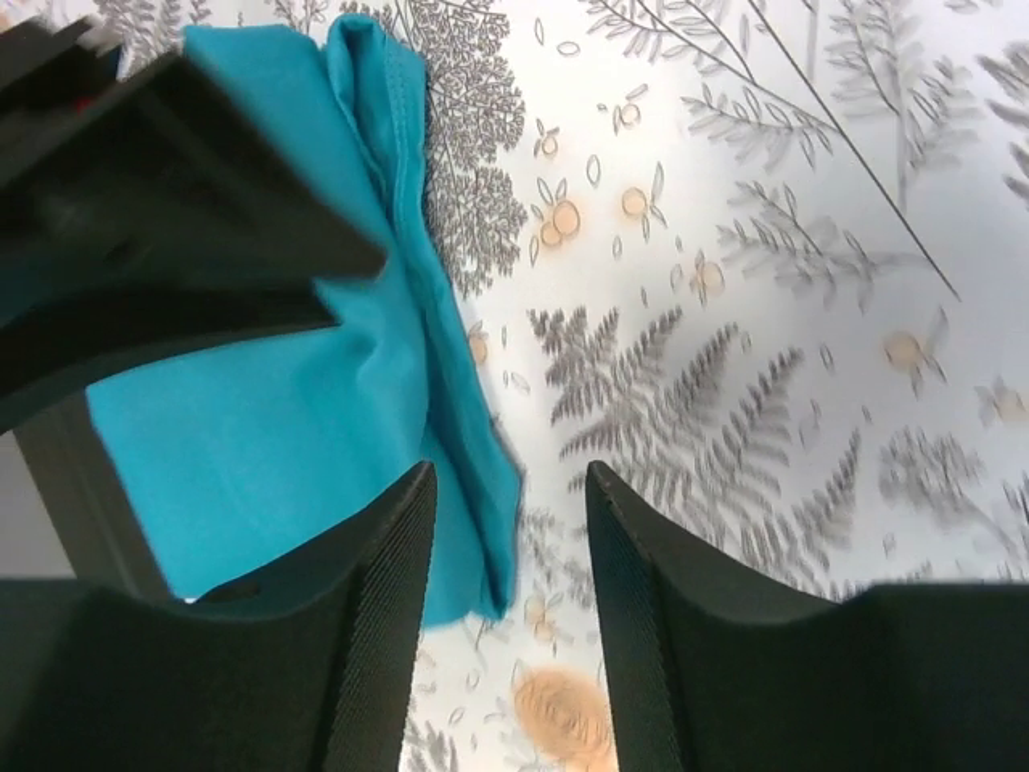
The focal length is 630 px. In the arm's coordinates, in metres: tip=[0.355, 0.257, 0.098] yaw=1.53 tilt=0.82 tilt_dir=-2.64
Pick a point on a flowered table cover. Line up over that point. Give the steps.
Flowered table cover: at (730, 224)
Where the gripper would land: (621, 411)
Gap right in the image: about 0.033 m
Gap up in the image: about 0.060 m
Image right, in the arm's axes = (cos(yaw), sin(yaw)) = (cos(1.53), sin(1.53)) = (0.041, 0.999)
Image up, in the arm's axes = (-sin(yaw), cos(yaw)) = (-0.999, 0.041)
Move = gap right * image right + gap up * image up = 0.033 * (0.041, 0.999) + 0.060 * (-0.999, 0.041) = (-0.059, 0.035) m
Goal = tip + move = (0.355, 0.257) + (-0.059, 0.035) = (0.296, 0.292) m
Length of the move = sqrt((-0.059)^2 + 0.035^2) = 0.069 m
Already lined up (within 0.02 m)? 0.069 >= 0.02, so no
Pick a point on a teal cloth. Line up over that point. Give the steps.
Teal cloth: at (248, 446)
Where the gripper would land: (621, 411)
Gap right in the image: about -0.158 m
Gap up in the image: about -0.027 m
Image right, in the arm's axes = (cos(yaw), sin(yaw)) = (cos(1.53), sin(1.53)) = (0.041, 0.999)
Image up, in the arm's axes = (-sin(yaw), cos(yaw)) = (-0.999, 0.041)
Move = gap right * image right + gap up * image up = -0.158 * (0.041, 0.999) + (-0.027) * (-0.999, 0.041) = (0.020, -0.159) m
Goal = tip + move = (0.355, 0.257) + (0.020, -0.159) = (0.375, 0.098) m
Length of the move = sqrt(0.020^2 + (-0.159)^2) = 0.160 m
Already lined up (within 0.02 m)? 0.160 >= 0.02, so no
